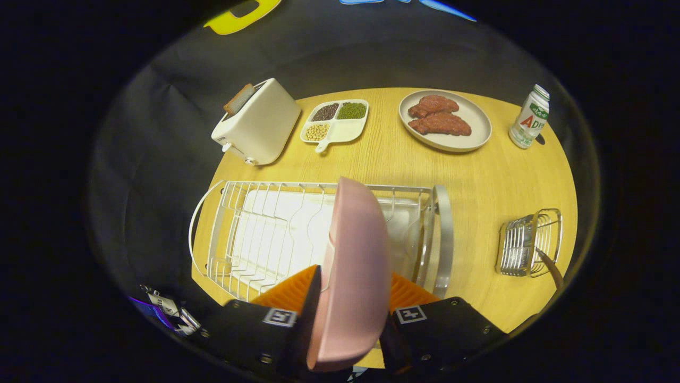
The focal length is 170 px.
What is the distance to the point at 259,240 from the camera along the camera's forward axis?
32.3cm

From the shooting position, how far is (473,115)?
0.27m

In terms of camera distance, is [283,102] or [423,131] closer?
[423,131]

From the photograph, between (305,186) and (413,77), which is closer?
(305,186)

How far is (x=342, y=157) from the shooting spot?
13.52 inches

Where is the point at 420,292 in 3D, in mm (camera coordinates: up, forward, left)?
(-70, 89, -48)

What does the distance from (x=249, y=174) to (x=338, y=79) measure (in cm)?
40.8

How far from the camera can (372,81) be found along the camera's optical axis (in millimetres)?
393

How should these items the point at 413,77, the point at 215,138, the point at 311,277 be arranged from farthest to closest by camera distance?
the point at 413,77 > the point at 215,138 > the point at 311,277

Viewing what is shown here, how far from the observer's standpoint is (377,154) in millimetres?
320

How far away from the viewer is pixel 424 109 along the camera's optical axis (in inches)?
11.89

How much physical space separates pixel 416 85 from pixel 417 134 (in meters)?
0.26

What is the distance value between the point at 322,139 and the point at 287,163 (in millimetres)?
106

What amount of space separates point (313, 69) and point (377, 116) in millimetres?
273

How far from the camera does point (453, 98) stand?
28.6 cm

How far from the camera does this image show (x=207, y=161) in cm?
67.9

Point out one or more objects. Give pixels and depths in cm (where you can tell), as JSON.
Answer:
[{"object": "small bottle", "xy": [529, 117]}, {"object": "wooden table", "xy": [478, 181], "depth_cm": 23.9}, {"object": "white wire dish rack", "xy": [265, 234]}, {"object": "white toaster", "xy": [260, 125], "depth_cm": 31.5}, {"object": "brown spoon handle", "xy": [550, 266]}, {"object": "pink plate", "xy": [353, 266]}]

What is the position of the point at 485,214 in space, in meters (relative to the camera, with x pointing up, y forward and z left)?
(-0.029, 0.216, -0.229)
